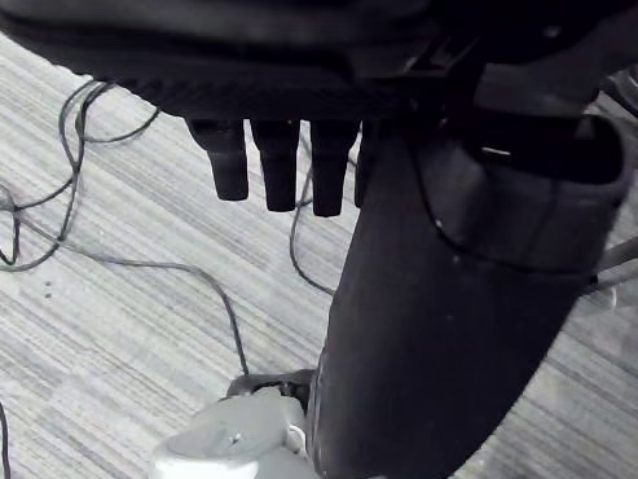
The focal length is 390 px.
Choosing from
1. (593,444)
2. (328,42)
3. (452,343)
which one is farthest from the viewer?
(593,444)

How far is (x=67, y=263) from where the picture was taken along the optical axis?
0.59 metres

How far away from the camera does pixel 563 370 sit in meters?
0.56

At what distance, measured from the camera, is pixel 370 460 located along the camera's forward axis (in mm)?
91

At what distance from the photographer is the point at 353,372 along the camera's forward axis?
3.41 inches

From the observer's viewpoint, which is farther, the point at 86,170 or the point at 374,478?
the point at 86,170

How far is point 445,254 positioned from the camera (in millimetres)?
62

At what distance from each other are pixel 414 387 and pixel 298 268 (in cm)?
51.6

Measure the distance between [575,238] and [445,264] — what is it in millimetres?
18

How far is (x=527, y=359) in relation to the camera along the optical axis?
0.07 meters

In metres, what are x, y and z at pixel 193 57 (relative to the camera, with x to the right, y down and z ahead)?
(-0.016, -0.024, 0.053)

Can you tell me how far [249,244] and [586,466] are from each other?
570 millimetres

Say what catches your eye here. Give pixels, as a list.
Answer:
- grey floor [22,288]

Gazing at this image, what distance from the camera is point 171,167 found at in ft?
2.08

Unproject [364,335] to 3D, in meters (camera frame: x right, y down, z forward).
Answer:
(0.010, 0.020, 0.081)

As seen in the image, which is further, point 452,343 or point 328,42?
point 452,343

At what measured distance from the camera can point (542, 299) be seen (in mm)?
59
